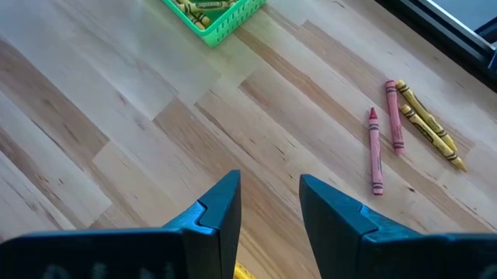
**Question:** During a right-to-left gripper sweep in the camera's view, is the reddish crayon at (x=397, y=139) reached before or after the gripper's present spot?
**Answer:** Before

**Question:** I want a half-size crop that includes the reddish crayon at (x=397, y=139). Which half do I discard, right or left?
**Answer:** Left

**Question:** If this photo were flipped upside down, would the reddish crayon at (x=397, y=139) appear above the yellow crayon at (x=402, y=88)?
**Answer:** Yes

**Question:** To drag the yellow crayon at (x=402, y=88) toward the middle of the image, which side of it do you hold, left or right?
**Answer:** Left

